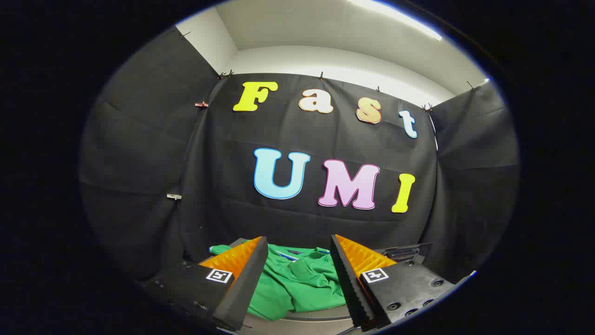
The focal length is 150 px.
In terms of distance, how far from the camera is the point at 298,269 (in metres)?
0.215

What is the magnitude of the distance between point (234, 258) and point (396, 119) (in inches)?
49.92

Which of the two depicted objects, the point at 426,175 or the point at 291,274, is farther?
the point at 426,175

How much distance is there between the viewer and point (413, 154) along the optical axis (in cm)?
89.2

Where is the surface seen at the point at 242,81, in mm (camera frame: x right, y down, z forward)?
(-509, -877, 993)

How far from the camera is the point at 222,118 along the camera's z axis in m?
0.950

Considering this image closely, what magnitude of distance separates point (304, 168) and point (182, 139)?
900 millimetres

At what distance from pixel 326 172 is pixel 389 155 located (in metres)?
0.479

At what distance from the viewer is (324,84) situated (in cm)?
98.4

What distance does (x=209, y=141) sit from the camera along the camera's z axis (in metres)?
0.928

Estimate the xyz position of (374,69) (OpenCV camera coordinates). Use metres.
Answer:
(0.734, -1.156, 1.017)

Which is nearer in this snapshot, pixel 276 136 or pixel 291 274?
pixel 291 274

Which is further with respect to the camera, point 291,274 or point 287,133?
point 287,133

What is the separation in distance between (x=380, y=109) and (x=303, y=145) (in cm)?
69.5

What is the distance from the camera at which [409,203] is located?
846mm

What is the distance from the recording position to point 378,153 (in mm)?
901

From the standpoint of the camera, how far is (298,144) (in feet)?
3.016
